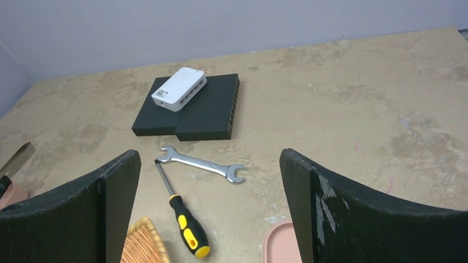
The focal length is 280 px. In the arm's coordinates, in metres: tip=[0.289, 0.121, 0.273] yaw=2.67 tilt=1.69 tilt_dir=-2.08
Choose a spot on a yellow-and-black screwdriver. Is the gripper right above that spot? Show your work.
Yellow-and-black screwdriver: at (192, 232)
Spot straight below the gripper: below the image
Gap right in the image ≈ -0.090 m
Gap up in the image ≈ 0.081 m
Image right, in the arm's axes = (cos(yaw), sin(yaw)) = (cos(2.67), sin(2.67)) = (-0.891, 0.454)
Image up, in the arm's axes = (-sin(yaw), cos(yaw)) = (-0.454, -0.891)
Move = gap right · image right + gap up · image up = -0.090 · (-0.891, 0.454) + 0.081 · (-0.454, -0.891) = (0.043, -0.113) m
Goal = tip + move = (0.289, 0.121) + (0.043, -0.113) = (0.332, 0.008) m
Length of the move = √(0.043² + (-0.113)²) = 0.121 m
Lined up (within 0.02 m)? 0.121 ≥ 0.02, so no
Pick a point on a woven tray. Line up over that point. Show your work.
Woven tray: at (143, 250)
Spot straight below the gripper: below the image
Gap right in the image ≈ -0.158 m
Gap up in the image ≈ 0.069 m
Image right, in the arm's axes = (cos(yaw), sin(yaw)) = (cos(2.67), sin(2.67)) = (-0.891, 0.454)
Image up, in the arm's axes = (-sin(yaw), cos(yaw)) = (-0.454, -0.891)
Move = gap right · image right + gap up · image up = -0.158 · (-0.891, 0.454) + 0.069 · (-0.454, -0.891) = (0.109, -0.133) m
Goal = tip + move = (0.289, 0.121) + (0.109, -0.133) = (0.398, -0.012) m
Length of the move = √(0.109² + (-0.133)²) = 0.172 m
Already lined up (within 0.02 m)? 0.172 ≥ 0.02, so no
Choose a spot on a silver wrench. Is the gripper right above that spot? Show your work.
Silver wrench: at (173, 157)
Spot straight below the gripper: below the image
Gap right in the image ≈ -0.138 m
Gap up in the image ≈ 0.233 m
Image right, in the arm's axes = (cos(yaw), sin(yaw)) = (cos(2.67), sin(2.67)) = (-0.891, 0.454)
Image up, in the arm's axes = (-sin(yaw), cos(yaw)) = (-0.454, -0.891)
Move = gap right · image right + gap up · image up = -0.138 · (-0.891, 0.454) + 0.233 · (-0.454, -0.891) = (0.017, -0.270) m
Goal = tip + move = (0.289, 0.121) + (0.017, -0.270) = (0.306, -0.149) m
Length of the move = √(0.017² + (-0.270)²) = 0.271 m
Lined up (within 0.02 m)? 0.271 ≥ 0.02, so no
